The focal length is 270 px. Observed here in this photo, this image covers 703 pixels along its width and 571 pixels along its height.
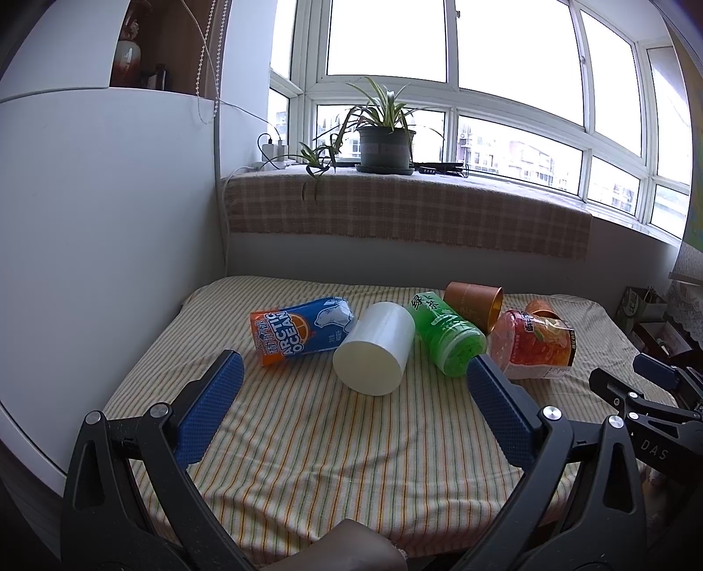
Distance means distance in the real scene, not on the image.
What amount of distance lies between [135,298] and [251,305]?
207mm

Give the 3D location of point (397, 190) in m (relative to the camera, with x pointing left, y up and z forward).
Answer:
(-0.090, 0.177, 0.526)

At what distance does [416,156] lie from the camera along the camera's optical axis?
3.977 feet

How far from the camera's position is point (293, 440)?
0.216 m

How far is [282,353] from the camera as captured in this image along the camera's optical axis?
11.36 inches

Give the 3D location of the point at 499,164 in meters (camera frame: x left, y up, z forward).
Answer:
(-0.750, 0.583, 1.151)

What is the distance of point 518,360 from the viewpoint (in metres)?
0.244

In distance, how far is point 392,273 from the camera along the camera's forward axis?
1.952 feet

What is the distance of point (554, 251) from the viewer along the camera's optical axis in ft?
1.740

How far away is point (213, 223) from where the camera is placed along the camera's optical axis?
55.9 centimetres

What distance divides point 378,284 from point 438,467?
0.446m

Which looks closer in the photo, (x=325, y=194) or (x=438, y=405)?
(x=438, y=405)

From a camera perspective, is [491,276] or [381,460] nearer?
[381,460]

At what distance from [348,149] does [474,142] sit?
0.625 meters

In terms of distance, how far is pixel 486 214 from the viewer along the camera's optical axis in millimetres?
522

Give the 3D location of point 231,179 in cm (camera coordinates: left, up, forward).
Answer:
(27.7, 22.5, 54.5)

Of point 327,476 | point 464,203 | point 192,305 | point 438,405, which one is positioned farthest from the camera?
point 464,203

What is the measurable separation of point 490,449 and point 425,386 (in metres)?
0.109

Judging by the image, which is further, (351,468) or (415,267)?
(415,267)

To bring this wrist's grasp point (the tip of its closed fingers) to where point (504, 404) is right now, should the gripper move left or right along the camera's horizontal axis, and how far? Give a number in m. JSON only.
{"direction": "right", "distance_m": 0.049}

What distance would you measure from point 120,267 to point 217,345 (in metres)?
0.201

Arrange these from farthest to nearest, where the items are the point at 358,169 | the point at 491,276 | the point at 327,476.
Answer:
the point at 358,169 → the point at 491,276 → the point at 327,476

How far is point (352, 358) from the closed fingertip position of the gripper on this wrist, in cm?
13.6

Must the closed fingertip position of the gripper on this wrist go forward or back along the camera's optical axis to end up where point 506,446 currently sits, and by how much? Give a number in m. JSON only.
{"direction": "back", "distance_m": 0.067}

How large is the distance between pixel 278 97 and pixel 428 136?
717 mm

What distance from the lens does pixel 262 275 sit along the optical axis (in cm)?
62.9

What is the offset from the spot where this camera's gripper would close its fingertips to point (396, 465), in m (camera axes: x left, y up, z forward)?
(-0.039, -0.129, 0.062)
